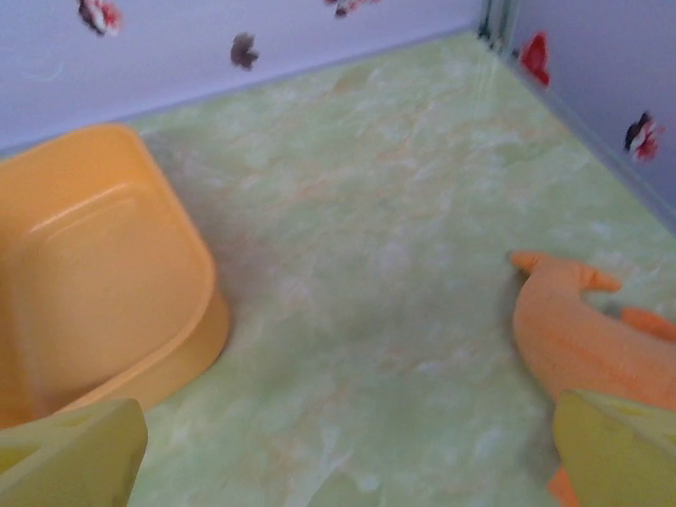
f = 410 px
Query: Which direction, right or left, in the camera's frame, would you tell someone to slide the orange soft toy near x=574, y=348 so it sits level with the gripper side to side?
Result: left
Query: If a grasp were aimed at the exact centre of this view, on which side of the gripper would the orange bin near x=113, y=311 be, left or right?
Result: left
